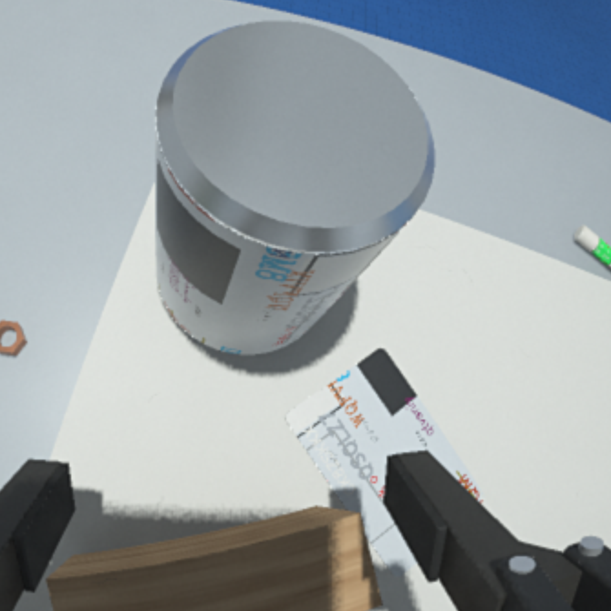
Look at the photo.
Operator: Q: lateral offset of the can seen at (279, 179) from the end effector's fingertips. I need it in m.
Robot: Right by 0.011 metres.
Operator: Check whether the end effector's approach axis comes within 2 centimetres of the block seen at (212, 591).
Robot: No.
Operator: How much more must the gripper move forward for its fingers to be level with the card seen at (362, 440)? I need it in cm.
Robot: 7.8 centimetres.
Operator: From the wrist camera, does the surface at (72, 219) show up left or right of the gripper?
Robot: Left.
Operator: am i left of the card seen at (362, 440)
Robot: Yes.
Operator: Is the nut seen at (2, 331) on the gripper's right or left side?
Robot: Left.
